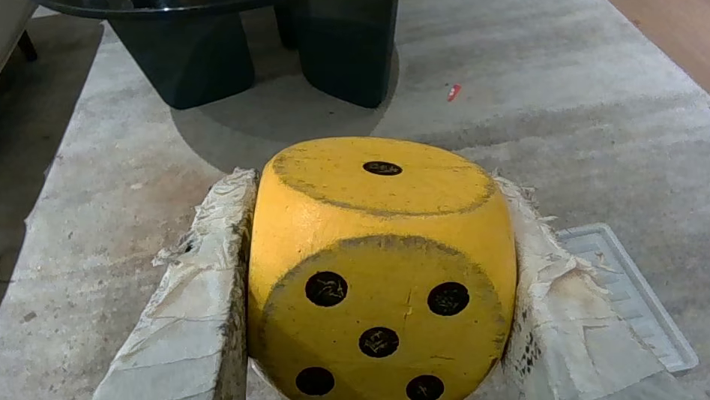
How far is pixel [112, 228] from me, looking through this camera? It's roughly 99.3 cm from the lens.
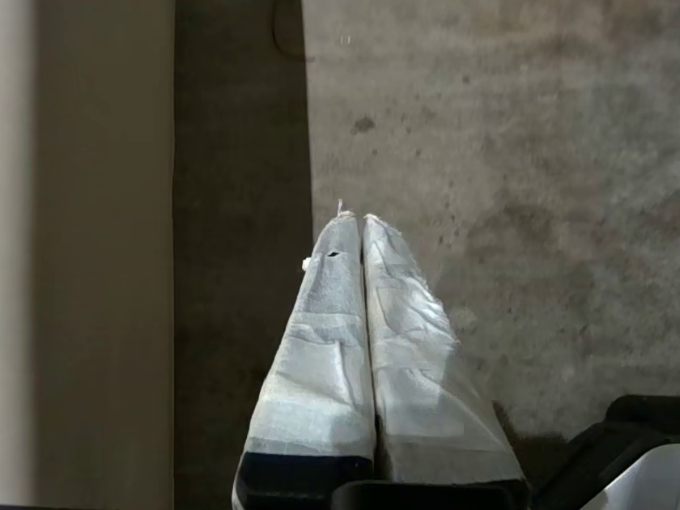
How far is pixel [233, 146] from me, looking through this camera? It's roughly 64.9 cm from the lens.
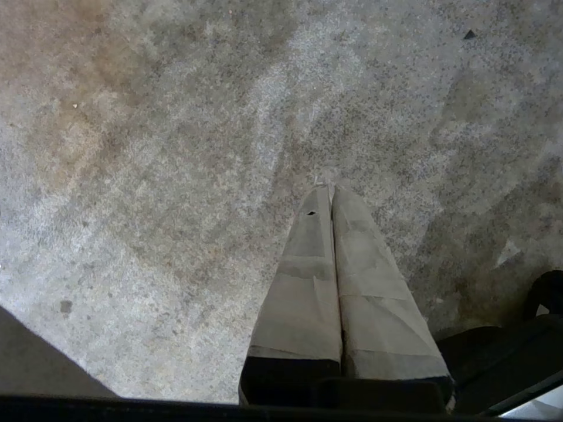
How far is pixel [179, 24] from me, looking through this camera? It's roughly 49.0 cm from the lens.
